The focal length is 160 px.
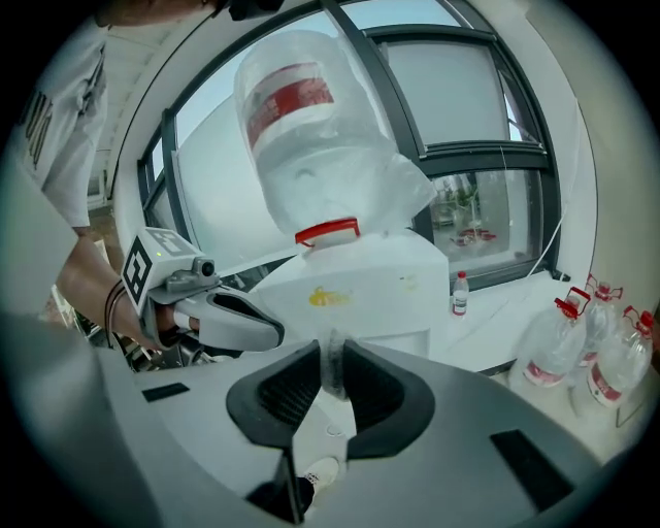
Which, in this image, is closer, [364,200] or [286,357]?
[286,357]

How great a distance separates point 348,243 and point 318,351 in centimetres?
17.4

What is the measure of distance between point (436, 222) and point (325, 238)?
0.853 meters

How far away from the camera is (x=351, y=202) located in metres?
0.205

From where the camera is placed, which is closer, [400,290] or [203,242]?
[400,290]

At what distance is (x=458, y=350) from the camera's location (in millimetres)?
442

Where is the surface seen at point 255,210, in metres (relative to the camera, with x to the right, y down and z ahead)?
(-0.491, -0.341, 0.894)

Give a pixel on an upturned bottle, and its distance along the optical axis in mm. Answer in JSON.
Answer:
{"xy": [308, 135], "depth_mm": 171}

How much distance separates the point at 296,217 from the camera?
0.236 metres

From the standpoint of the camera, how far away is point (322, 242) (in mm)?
248

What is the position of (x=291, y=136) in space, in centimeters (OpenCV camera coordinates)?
(-5.8, -17.8, 17.6)

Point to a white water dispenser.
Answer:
(384,275)

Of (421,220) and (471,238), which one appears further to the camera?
(471,238)

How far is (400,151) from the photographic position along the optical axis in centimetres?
54.7

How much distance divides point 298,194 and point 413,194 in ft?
0.549

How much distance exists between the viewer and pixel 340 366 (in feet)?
0.327

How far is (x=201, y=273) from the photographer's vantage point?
0.154m

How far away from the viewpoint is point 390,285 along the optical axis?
0.173m
